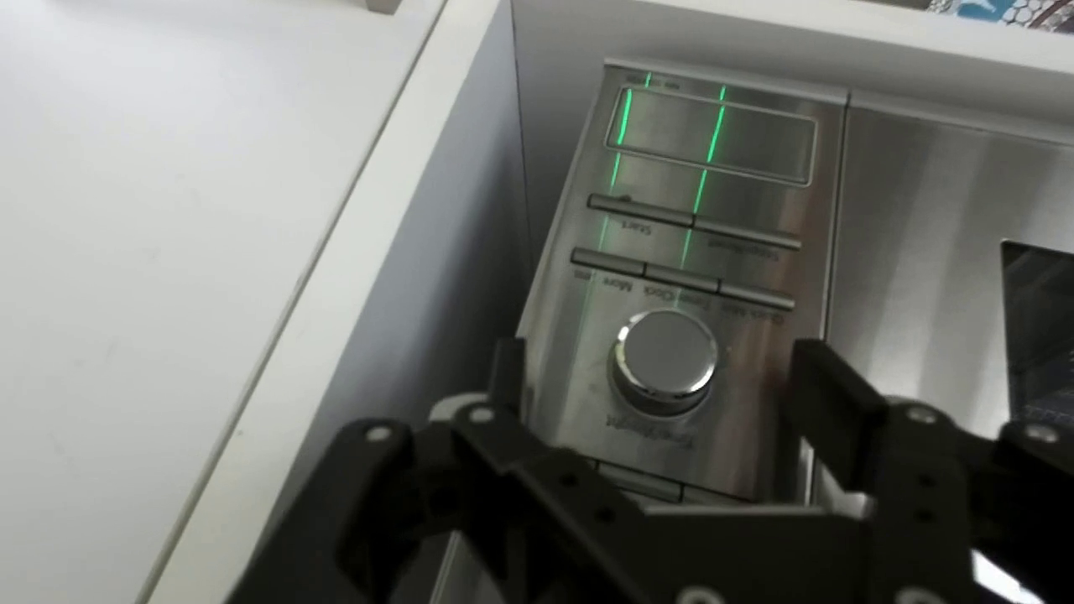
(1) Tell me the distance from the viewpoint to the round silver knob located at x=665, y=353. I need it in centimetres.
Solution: 16.7
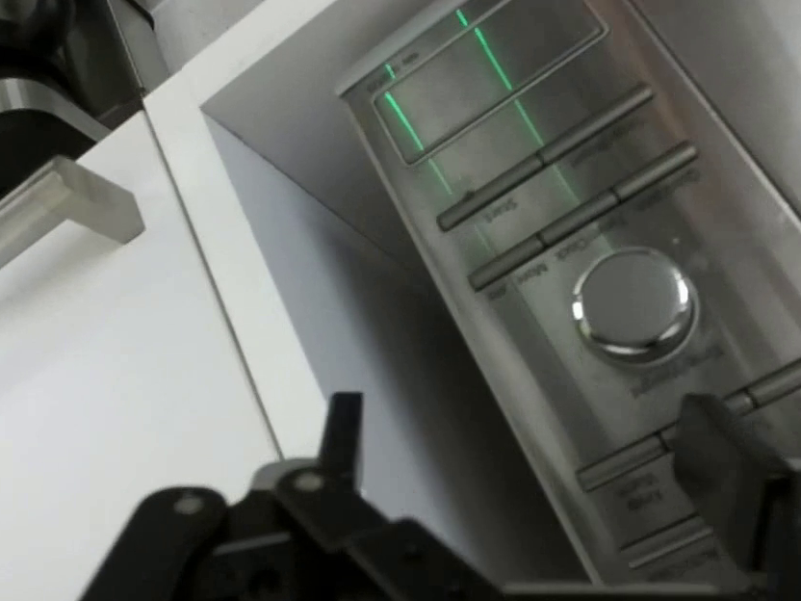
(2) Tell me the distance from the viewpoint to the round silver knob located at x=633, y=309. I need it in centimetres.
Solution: 17.4
